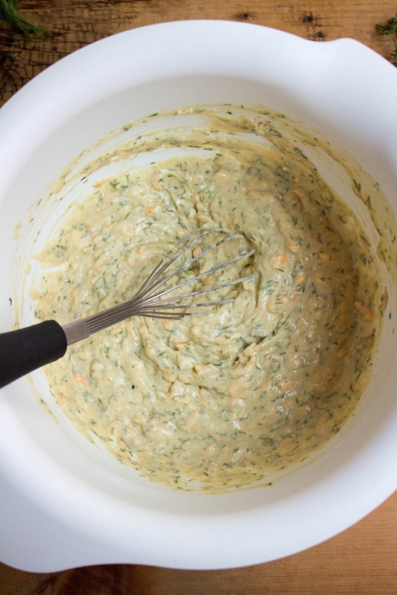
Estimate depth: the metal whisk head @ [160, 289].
Maybe 0.442 meters.
